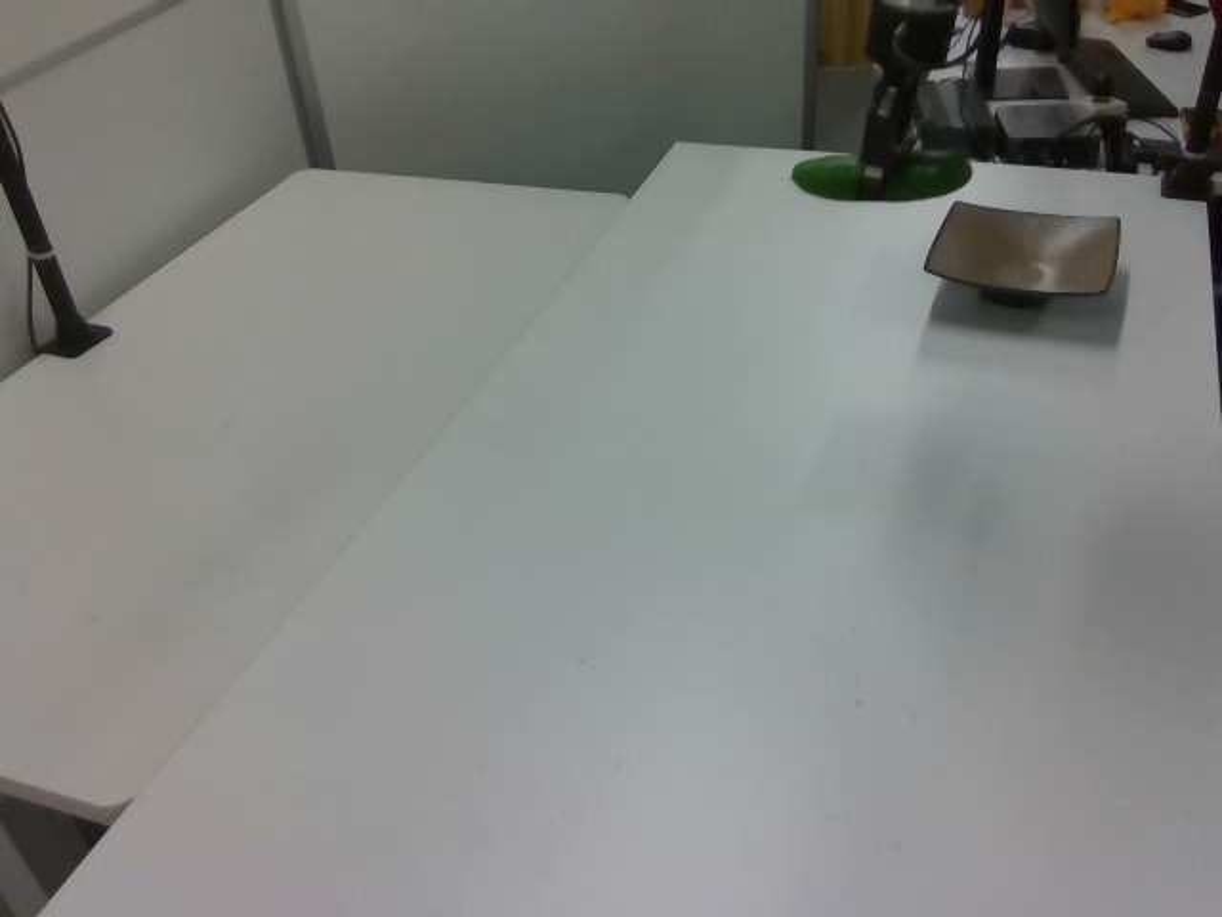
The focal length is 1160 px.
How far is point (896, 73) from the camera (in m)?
1.013
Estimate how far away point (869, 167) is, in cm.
107.4
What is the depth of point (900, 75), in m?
1.013
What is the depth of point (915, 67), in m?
1.008
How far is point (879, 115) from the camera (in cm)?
101.0
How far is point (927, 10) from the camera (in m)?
0.983
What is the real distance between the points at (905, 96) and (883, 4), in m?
0.081
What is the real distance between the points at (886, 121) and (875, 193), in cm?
8.9
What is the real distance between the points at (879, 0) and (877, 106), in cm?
8.9
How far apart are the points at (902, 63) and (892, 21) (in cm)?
3.6
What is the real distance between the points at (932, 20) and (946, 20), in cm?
1.2
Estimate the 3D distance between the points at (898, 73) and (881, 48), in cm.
2.6
